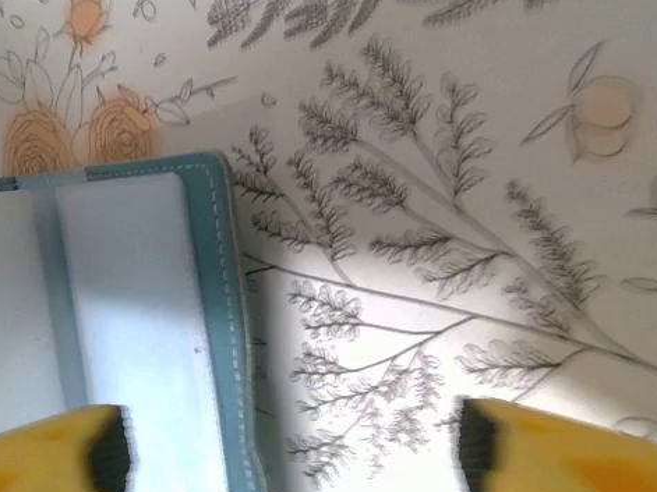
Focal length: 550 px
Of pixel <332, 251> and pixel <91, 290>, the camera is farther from pixel <91, 290>.
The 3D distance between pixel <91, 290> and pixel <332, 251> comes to 7.2 centimeters.
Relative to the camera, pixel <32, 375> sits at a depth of 15.1 centimeters.
